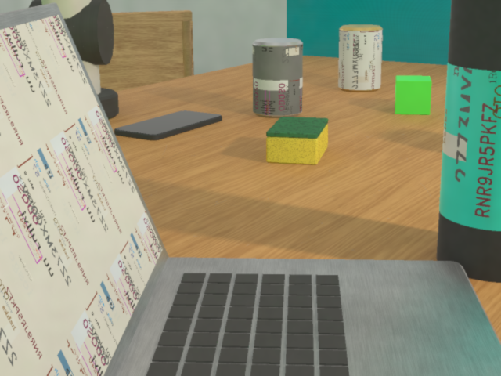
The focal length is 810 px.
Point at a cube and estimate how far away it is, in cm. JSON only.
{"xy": [412, 95], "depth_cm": 119.4}
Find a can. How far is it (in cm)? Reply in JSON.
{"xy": [277, 77], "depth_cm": 116.6}
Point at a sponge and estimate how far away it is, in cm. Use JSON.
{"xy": [297, 140], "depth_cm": 91.9}
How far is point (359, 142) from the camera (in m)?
1.034
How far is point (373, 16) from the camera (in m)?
1.782
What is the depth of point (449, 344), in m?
0.476
